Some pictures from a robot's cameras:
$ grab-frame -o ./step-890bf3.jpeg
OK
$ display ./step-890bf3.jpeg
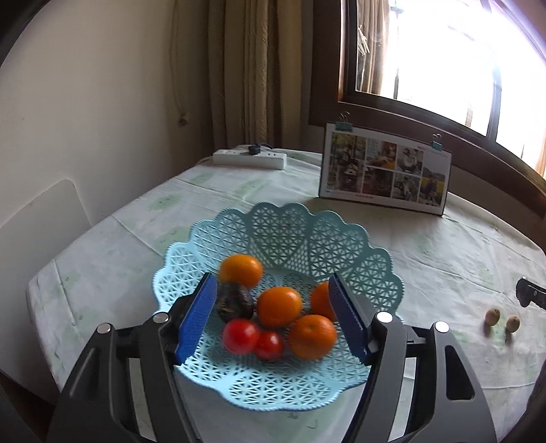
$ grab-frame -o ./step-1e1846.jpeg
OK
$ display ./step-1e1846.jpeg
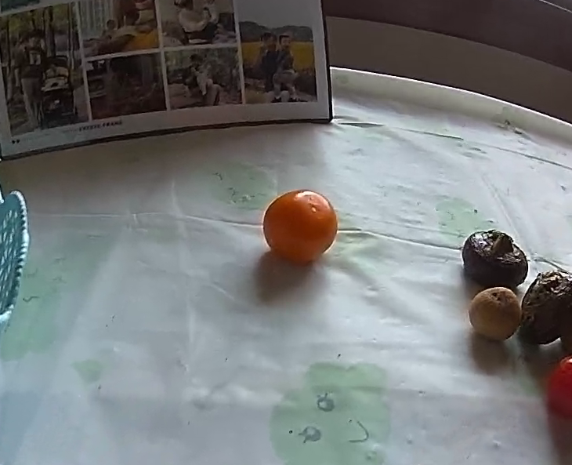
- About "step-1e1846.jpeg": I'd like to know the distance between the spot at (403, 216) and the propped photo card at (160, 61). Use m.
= 0.233
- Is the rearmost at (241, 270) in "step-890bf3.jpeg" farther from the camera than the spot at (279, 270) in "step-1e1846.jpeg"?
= no
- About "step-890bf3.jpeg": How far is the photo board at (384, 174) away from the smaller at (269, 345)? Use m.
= 0.357
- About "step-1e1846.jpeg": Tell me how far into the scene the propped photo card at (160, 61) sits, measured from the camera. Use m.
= 0.382
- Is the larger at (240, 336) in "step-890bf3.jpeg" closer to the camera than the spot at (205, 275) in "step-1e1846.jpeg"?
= yes
